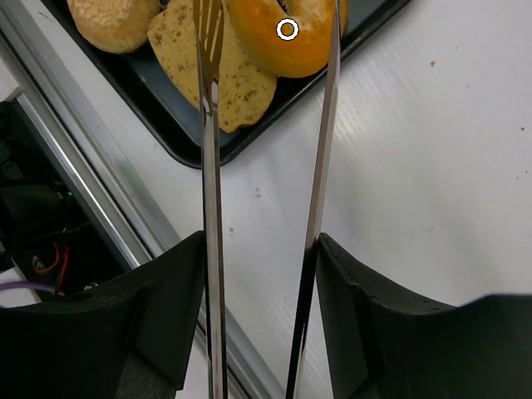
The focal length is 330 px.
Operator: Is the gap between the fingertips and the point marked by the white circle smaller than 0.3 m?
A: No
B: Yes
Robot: B
